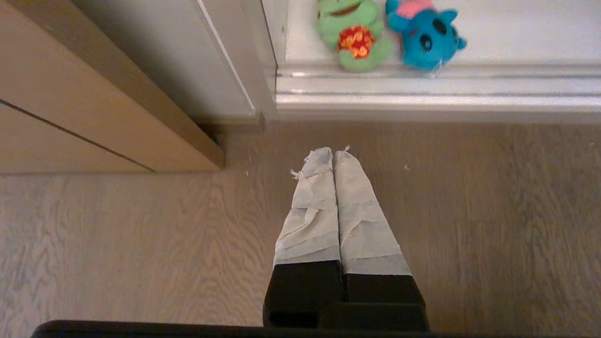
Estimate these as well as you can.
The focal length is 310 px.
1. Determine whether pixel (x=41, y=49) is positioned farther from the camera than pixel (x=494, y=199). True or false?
False
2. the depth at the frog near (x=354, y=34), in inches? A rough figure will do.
Roughly 24 inches
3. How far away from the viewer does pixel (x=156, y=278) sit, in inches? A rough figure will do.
Roughly 26 inches
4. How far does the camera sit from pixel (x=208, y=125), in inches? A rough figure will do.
Roughly 27 inches
